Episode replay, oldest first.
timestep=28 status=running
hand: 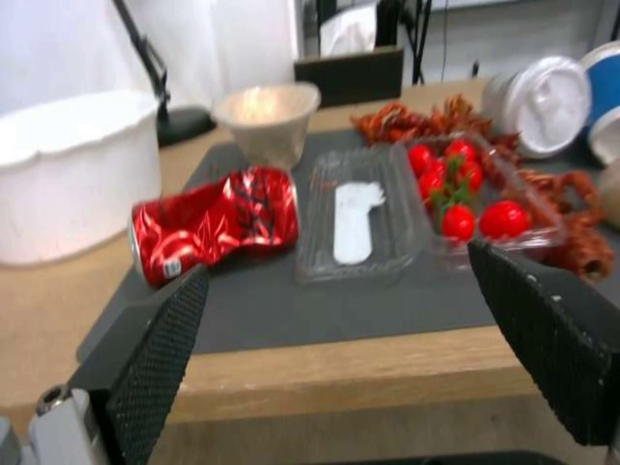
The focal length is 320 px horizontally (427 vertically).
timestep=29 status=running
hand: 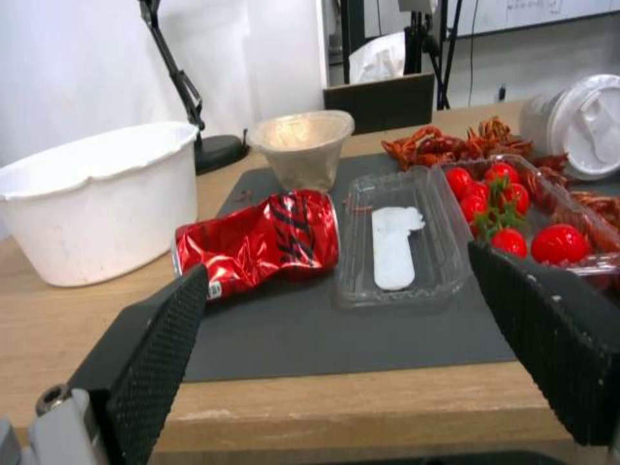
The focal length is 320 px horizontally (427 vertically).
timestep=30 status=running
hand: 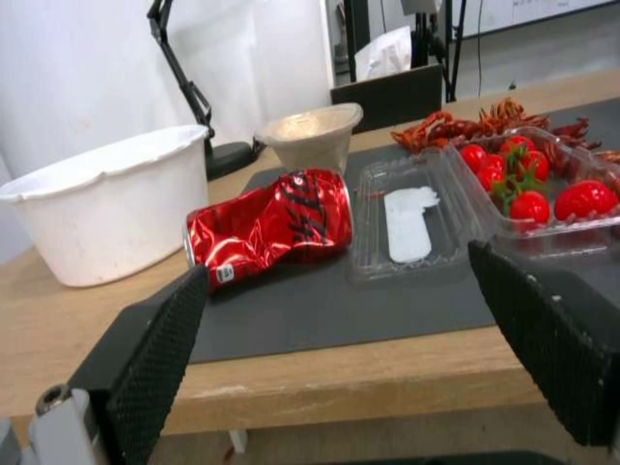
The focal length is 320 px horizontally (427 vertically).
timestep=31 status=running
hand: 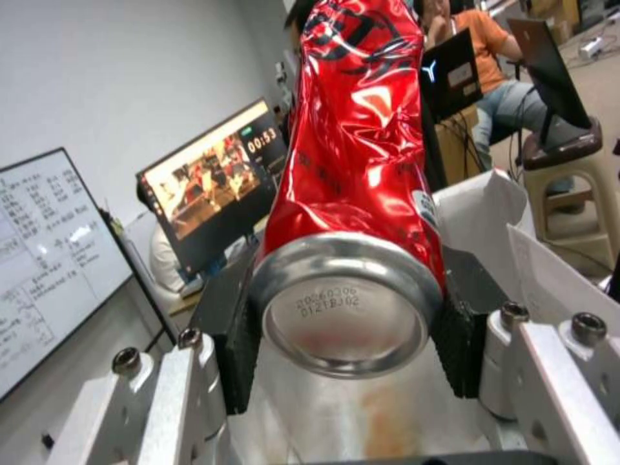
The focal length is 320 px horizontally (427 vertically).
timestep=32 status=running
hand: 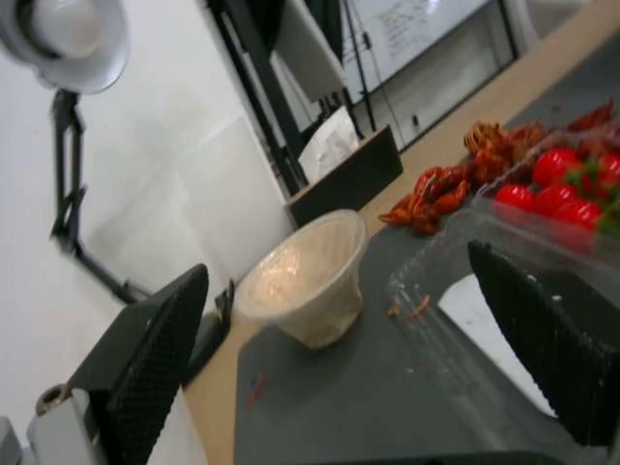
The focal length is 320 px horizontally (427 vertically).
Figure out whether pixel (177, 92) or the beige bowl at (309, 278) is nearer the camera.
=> The beige bowl at (309, 278).
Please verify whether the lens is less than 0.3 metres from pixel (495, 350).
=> Yes.
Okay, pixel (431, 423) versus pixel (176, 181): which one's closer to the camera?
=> Pixel (431, 423).
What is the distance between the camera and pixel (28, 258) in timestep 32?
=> Around 0.674 metres.
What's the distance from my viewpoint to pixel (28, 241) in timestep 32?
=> Around 0.669 metres.
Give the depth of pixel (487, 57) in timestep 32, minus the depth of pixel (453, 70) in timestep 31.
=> 1.350 metres.
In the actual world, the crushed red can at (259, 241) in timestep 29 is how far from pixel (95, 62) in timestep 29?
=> Around 0.748 metres.
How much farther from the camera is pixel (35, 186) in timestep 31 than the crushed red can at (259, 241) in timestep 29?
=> 1.876 metres.
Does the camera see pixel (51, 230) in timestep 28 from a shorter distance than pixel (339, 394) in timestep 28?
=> No.
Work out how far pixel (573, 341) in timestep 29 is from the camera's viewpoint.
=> Around 0.071 metres.
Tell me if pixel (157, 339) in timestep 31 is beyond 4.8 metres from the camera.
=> No.
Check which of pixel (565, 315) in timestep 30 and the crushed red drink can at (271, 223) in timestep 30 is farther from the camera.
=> The crushed red drink can at (271, 223) in timestep 30.
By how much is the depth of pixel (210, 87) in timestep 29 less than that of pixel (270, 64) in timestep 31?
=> 4.637 metres.
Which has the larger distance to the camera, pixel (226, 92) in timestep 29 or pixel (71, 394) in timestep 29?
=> Pixel (226, 92) in timestep 29.
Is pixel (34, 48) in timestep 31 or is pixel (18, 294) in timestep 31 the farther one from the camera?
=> Pixel (34, 48) in timestep 31.
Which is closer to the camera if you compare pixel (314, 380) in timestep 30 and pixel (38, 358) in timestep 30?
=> Pixel (314, 380) in timestep 30.
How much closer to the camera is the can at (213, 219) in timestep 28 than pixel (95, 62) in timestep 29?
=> 0.488 metres.
